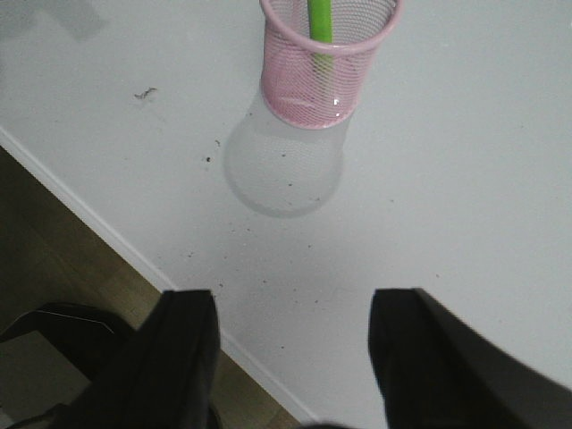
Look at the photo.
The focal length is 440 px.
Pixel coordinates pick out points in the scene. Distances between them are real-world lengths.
- straight-line distance the spot at pixel (522, 315) to the spot at pixel (570, 107): 0.19 metres.
- the spot at pixel (287, 45) vs the spot at pixel (111, 71) farther: The spot at pixel (111, 71).
- the spot at pixel (111, 71) to the spot at pixel (201, 145) dist: 0.10 metres.
- the spot at pixel (522, 315) observed depth: 0.31 metres.
